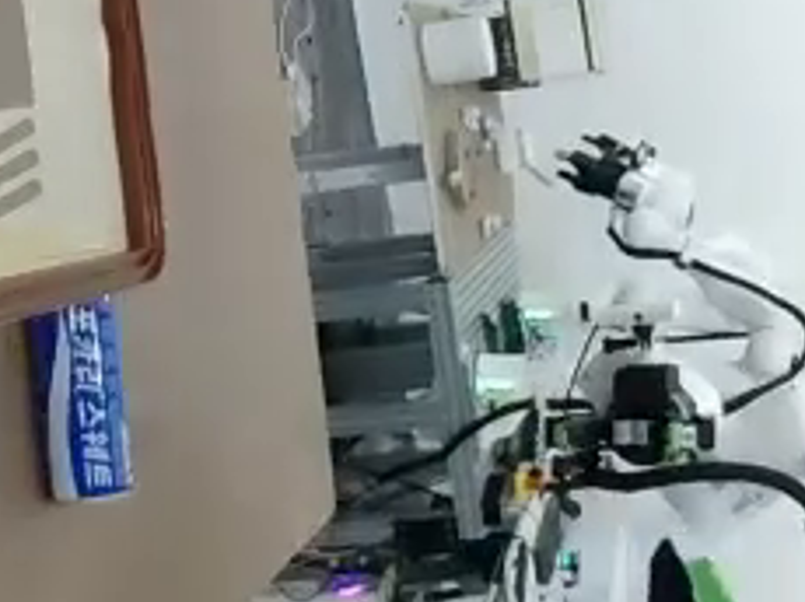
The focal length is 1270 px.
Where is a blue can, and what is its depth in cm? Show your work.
Location: (75, 344)
Opposite edges: (35, 407), (125, 396)
Size in pixels = sqrt((125 - 35)^2 + (407 - 396)^2) = 91 px
Real size: about 5.5 cm
Distance from the camera = focal length * real size / size in pixels = 1270 * 5.5 / 91 = 76.8 cm
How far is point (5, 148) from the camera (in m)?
0.48
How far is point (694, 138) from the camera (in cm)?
419.6
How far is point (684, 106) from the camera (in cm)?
418.9
